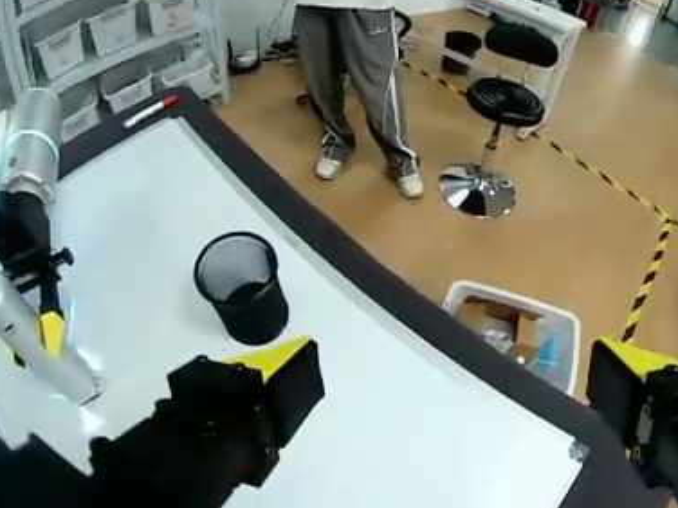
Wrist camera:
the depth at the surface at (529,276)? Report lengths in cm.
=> The camera is 138.3 cm from the surface at (529,276).
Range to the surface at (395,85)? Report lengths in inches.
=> The surface at (395,85) sits about 52.0 in away.
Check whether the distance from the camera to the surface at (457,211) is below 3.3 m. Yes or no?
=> Yes.
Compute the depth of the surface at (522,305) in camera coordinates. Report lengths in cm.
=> About 97.5 cm.
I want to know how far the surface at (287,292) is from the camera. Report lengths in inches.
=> Around 18.3 in.
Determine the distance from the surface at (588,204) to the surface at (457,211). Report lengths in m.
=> About 0.740 m apart.
